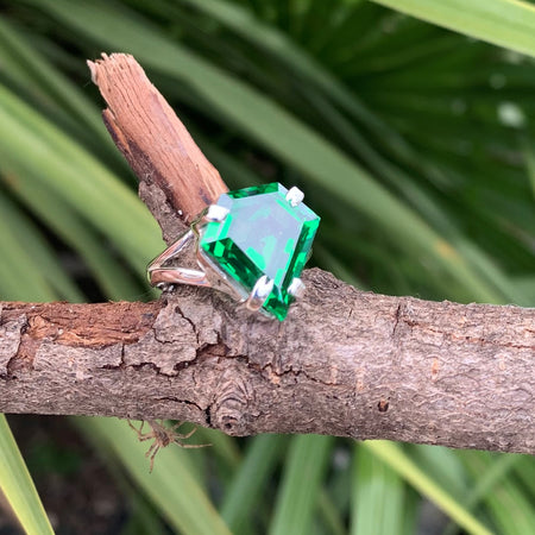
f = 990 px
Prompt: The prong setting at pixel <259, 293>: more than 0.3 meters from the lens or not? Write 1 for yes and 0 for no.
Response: 0

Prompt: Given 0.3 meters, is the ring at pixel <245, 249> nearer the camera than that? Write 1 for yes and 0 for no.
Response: 1

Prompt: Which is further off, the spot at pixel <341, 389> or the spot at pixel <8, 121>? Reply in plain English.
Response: Of the spot at pixel <341, 389> and the spot at pixel <8, 121>, the camera is farther from the spot at pixel <8, 121>.

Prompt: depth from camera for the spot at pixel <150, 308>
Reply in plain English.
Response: The depth of the spot at pixel <150, 308> is 0.137 meters.

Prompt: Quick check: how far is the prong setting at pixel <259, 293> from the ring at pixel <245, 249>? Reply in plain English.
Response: Measured point to point, the prong setting at pixel <259, 293> and the ring at pixel <245, 249> are 0.009 meters apart.

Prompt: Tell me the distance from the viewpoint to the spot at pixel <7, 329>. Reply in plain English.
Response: From the look of it, the spot at pixel <7, 329> is 0.136 meters from the camera.

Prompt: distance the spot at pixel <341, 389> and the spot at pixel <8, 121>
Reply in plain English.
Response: The distance from the spot at pixel <341, 389> to the spot at pixel <8, 121> is 0.080 meters.

